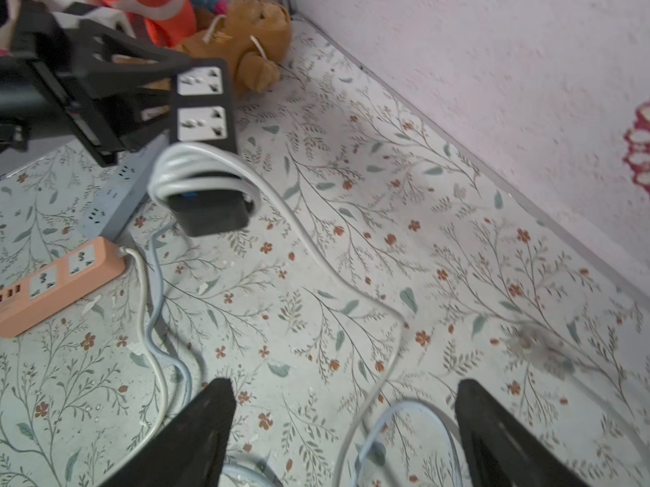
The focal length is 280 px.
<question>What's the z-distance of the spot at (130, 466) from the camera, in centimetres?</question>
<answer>6.5 cm.</answer>
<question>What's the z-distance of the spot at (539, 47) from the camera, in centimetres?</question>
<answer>29.7 cm.</answer>
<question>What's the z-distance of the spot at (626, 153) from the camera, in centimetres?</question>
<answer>28.4 cm.</answer>
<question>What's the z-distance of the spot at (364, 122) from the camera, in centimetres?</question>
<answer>47.5 cm.</answer>
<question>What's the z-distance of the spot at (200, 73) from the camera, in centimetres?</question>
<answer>24.0 cm.</answer>
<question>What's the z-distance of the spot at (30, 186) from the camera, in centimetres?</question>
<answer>50.7 cm.</answer>
